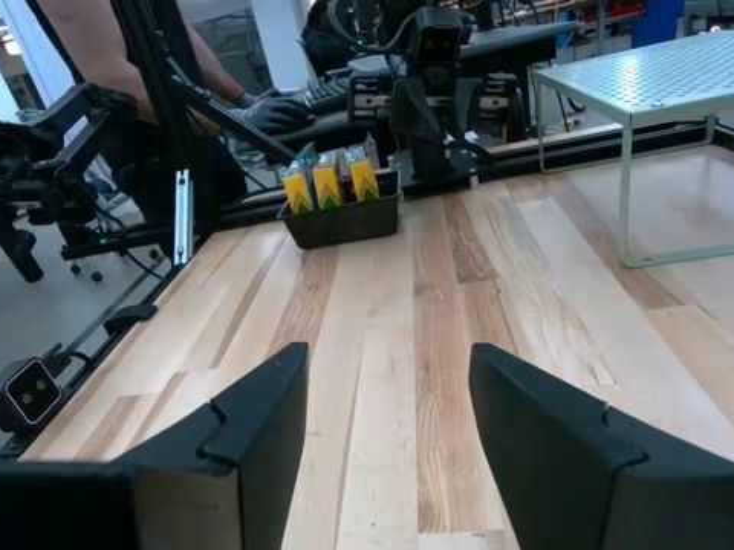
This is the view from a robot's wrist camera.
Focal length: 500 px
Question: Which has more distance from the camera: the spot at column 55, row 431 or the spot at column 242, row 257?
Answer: the spot at column 242, row 257

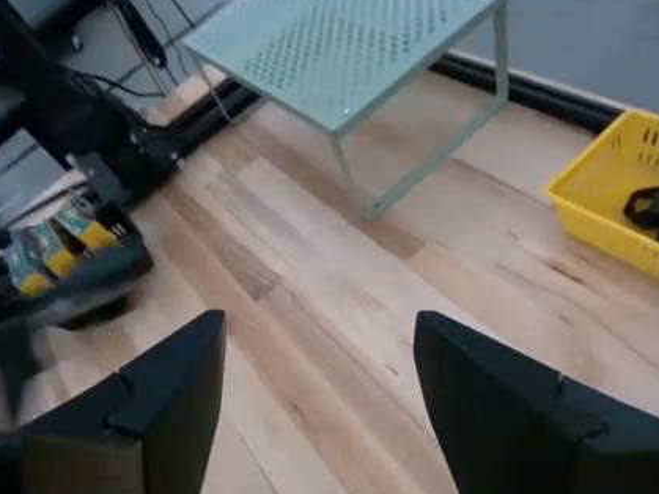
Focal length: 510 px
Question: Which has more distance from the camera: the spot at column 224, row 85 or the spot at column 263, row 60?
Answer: the spot at column 224, row 85

